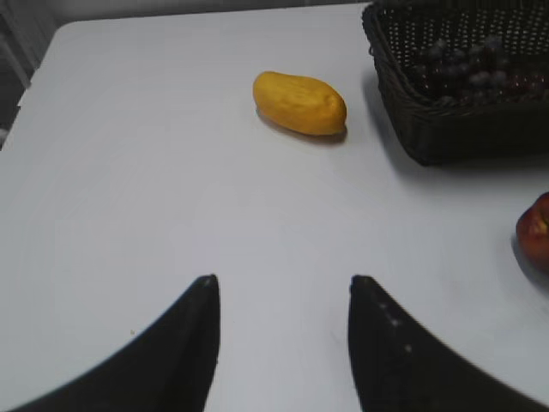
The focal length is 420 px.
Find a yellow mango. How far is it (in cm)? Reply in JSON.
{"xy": [298, 104], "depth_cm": 46.1}
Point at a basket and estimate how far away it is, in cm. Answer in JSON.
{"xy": [455, 141], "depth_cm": 41.3}
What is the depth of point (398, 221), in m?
0.41
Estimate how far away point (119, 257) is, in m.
0.40
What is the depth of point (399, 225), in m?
0.41
